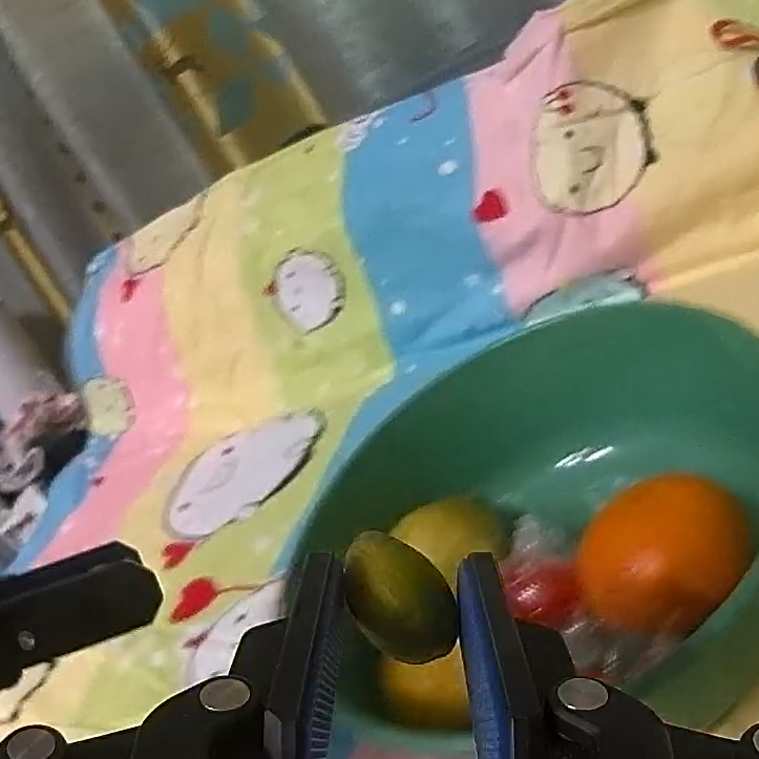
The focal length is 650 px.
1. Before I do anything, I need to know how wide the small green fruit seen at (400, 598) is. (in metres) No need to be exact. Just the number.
0.02
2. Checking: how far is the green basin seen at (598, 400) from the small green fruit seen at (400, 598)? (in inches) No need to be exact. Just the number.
8
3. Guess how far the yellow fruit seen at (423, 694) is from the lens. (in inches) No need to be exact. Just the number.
9
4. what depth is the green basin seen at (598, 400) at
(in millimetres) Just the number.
299
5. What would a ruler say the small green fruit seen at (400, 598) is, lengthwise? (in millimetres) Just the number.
28
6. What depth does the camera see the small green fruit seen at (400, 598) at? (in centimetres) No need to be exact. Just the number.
12
